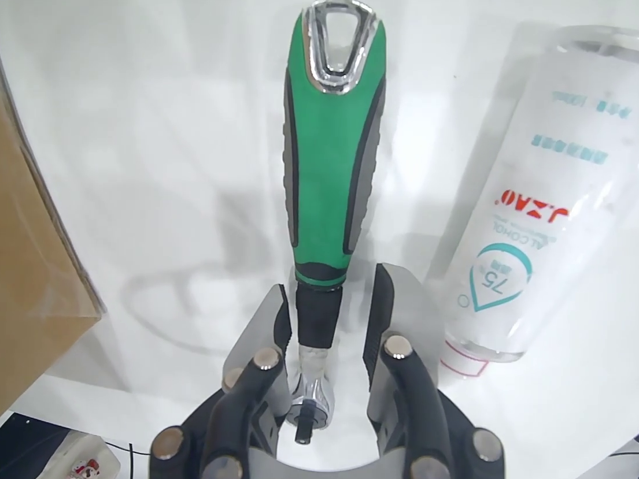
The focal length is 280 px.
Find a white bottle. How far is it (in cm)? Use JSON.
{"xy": [604, 101], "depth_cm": 5.9}
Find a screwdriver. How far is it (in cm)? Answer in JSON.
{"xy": [333, 84], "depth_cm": 7.3}
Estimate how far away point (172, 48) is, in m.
0.089
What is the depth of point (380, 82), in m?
0.076
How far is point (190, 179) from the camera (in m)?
0.114
